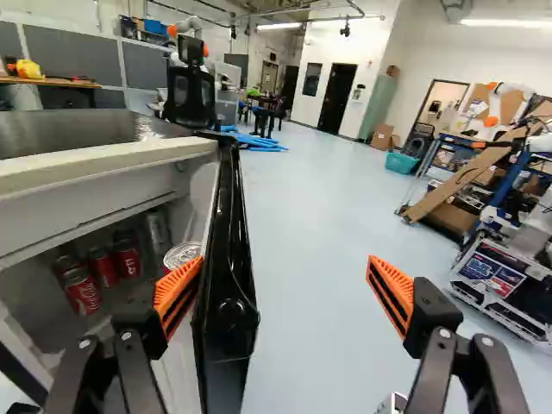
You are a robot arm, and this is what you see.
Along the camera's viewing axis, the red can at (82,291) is 0.45 m out.
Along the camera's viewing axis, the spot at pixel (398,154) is 3.86 m out.
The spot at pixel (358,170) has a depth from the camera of 3.60 m.
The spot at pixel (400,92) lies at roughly 5.62 m from the camera.
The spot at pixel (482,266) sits 1.17 m from the camera.
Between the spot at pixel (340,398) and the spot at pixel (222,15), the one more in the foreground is the spot at pixel (340,398).
